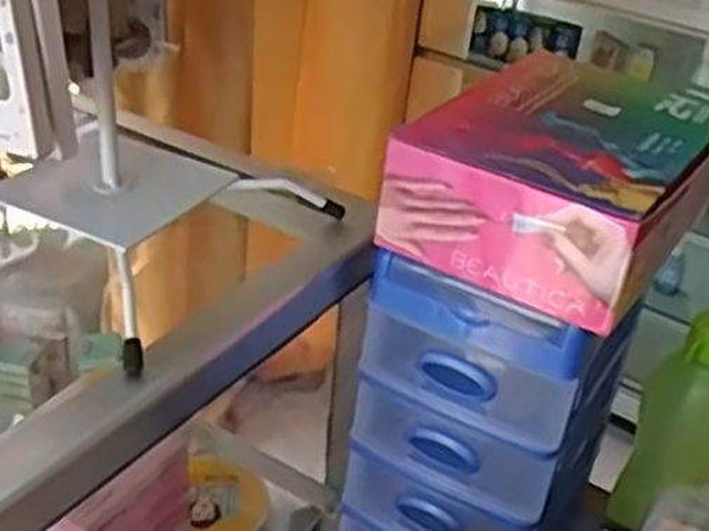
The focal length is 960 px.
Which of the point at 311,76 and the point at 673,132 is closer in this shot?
the point at 673,132

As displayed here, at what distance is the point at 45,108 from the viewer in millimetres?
429

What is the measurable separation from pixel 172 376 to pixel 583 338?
21.7cm

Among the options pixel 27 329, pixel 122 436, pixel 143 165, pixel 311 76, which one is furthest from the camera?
pixel 311 76

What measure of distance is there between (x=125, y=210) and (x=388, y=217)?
150 millimetres

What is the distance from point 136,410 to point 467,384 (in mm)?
202

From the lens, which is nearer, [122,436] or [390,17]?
[122,436]

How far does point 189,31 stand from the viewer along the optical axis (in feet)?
4.500

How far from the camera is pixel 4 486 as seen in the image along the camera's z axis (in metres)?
0.398

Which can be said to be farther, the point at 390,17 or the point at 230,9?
the point at 390,17

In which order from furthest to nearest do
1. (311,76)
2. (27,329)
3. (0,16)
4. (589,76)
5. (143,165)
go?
(311,76) > (27,329) > (589,76) > (143,165) > (0,16)

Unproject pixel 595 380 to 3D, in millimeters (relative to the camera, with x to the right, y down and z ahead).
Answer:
(162, 78, 654)

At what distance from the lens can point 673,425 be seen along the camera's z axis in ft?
2.110

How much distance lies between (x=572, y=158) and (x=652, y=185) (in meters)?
0.043

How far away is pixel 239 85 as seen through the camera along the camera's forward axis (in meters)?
1.448

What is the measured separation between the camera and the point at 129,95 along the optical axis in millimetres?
1361

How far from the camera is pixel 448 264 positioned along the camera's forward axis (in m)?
0.521

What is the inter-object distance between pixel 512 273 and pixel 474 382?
0.274 feet

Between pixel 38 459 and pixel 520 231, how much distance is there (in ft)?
0.837

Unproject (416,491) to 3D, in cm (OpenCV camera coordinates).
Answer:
(3.9, 14.3, 61.1)

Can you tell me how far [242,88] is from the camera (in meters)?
1.456

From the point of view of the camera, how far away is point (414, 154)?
20.18 inches

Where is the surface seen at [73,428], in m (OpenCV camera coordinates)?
(-0.127, 0.074, 0.428)
